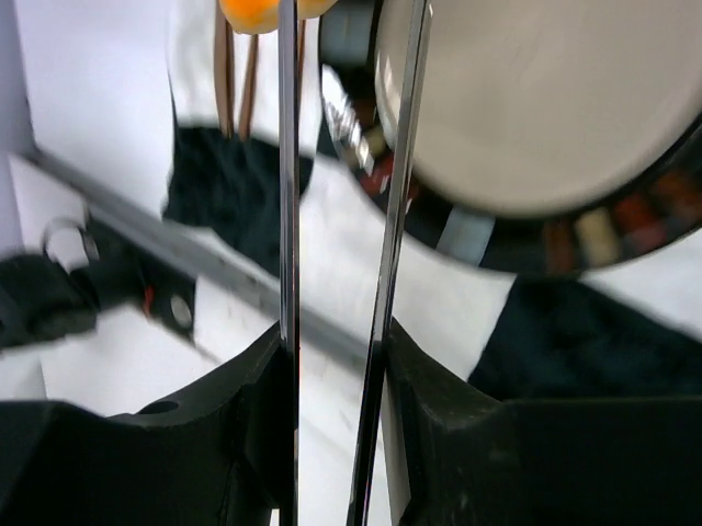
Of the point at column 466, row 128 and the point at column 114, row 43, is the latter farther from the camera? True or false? true
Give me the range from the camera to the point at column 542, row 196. ~0.217 m
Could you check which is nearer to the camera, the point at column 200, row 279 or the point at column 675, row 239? the point at column 675, row 239
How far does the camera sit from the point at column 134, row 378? ~0.601 m
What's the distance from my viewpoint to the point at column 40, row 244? ~0.623 m
